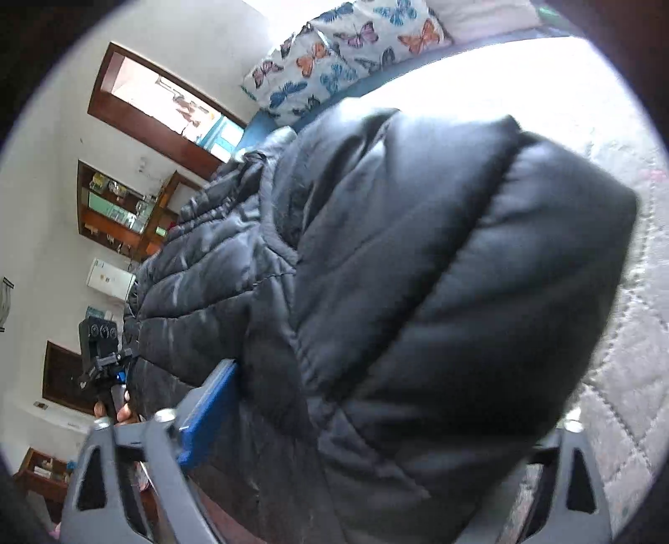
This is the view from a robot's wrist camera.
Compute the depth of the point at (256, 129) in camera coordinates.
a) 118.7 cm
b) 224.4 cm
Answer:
a
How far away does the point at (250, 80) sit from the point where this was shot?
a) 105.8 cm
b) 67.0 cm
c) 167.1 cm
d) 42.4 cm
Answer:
a
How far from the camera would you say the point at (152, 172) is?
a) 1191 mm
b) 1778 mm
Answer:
b
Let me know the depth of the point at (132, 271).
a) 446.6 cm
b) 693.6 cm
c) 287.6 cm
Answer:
c
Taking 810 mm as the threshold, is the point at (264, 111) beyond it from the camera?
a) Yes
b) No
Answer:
a
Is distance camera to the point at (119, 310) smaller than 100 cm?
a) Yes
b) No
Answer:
b
